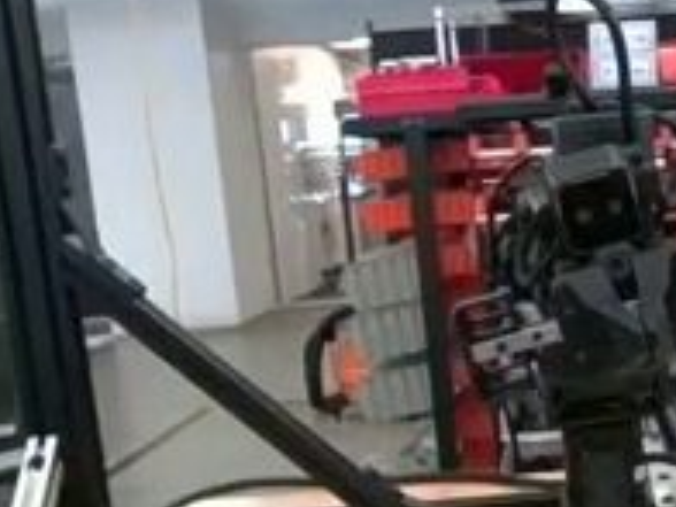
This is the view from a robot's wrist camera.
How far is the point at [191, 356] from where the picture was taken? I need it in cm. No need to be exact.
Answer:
Approximately 77 centimeters.
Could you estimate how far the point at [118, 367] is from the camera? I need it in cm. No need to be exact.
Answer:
Close to 406 centimeters.
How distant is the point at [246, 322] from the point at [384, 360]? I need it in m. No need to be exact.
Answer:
I'd say 2.48 meters.
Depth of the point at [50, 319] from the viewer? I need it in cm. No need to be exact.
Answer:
It's about 78 centimeters away.
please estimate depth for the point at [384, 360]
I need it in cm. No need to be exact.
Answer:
Depth: 274 centimeters.
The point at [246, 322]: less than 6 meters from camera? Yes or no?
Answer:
yes
